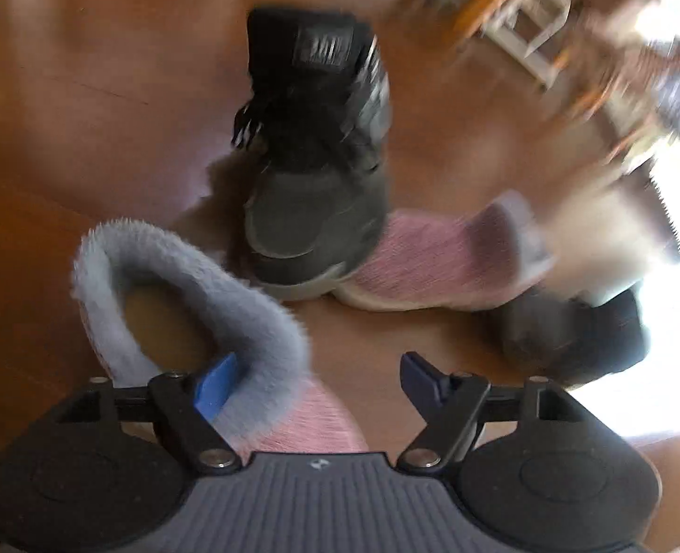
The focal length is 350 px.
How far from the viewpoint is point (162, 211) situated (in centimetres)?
27.4

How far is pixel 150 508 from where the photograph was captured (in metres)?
0.04

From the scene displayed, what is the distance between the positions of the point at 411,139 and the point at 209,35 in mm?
317

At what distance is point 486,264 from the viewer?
0.29 metres

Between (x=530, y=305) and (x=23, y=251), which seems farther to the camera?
(x=530, y=305)

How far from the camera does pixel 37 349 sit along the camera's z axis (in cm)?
19.1

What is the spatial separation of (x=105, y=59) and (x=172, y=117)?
0.482 feet

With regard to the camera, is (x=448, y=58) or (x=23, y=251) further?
(x=448, y=58)

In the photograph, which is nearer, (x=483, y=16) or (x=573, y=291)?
(x=573, y=291)

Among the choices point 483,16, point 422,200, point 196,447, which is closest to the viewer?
point 196,447

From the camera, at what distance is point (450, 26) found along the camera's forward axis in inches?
29.23

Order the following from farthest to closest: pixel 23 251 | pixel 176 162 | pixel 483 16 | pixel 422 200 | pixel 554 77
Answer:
1. pixel 554 77
2. pixel 483 16
3. pixel 422 200
4. pixel 176 162
5. pixel 23 251

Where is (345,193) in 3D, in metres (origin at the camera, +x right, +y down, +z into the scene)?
(0.005, -0.061, 0.253)

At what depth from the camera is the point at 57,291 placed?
212 mm

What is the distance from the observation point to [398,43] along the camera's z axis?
560mm

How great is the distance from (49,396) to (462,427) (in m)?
0.28

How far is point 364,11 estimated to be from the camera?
1.862ft

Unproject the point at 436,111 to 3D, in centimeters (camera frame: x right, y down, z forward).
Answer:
(16.0, -26.9, 51.3)

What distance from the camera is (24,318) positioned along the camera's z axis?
19.2 cm

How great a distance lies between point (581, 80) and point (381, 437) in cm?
176.4

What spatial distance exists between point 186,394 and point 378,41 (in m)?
0.65

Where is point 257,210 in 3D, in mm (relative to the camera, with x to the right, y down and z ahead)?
(-60, -49, 251)

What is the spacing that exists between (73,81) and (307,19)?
29.5 cm
